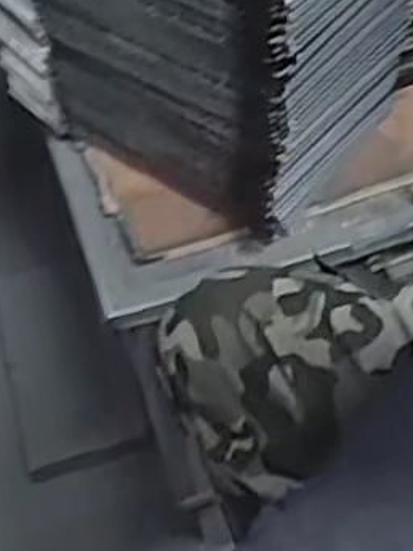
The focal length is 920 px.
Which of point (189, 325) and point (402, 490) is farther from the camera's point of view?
point (189, 325)

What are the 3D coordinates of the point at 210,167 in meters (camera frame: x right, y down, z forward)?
(0.003, -0.082, 0.698)

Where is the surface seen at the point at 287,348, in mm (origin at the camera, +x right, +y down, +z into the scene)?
(54, 49, 615)

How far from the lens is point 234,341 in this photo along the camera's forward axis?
0.625m

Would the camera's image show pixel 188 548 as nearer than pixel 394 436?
No

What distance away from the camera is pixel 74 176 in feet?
2.626

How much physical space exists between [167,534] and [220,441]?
0.450 meters

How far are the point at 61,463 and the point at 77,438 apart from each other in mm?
35

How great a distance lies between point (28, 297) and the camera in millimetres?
1175

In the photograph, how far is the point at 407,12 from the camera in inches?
28.27

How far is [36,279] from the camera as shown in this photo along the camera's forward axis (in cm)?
120.1

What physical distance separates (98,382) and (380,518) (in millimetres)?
765

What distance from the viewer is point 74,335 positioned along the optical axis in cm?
116.5

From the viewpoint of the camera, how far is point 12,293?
1.171m

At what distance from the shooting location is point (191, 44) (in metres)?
0.617

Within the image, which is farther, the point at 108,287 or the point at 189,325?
the point at 108,287

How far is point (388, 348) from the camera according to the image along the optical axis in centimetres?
59.4

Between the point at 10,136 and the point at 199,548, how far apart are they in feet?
1.930

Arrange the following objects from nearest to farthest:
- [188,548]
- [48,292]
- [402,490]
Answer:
[402,490]
[188,548]
[48,292]

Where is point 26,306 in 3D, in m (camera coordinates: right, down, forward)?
(-0.226, 0.039, 1.168)

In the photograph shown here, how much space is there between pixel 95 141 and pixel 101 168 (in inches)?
0.98

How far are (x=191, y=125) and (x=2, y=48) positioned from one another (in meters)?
0.197

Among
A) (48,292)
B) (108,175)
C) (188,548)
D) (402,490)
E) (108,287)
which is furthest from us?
(48,292)
